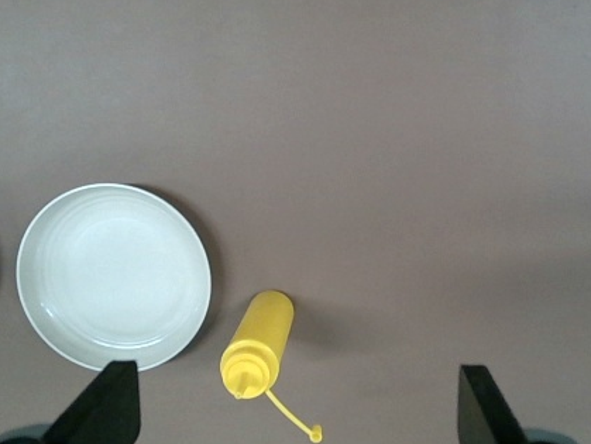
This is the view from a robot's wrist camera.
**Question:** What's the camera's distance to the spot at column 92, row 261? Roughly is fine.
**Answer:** around 59 cm

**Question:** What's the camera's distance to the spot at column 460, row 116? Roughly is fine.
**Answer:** around 53 cm

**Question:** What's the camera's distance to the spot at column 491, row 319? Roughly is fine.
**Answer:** around 56 cm

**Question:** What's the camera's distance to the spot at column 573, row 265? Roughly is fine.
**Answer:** around 55 cm

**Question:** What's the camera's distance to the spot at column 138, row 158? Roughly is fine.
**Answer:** around 57 cm

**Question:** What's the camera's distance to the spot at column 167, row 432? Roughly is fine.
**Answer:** around 63 cm

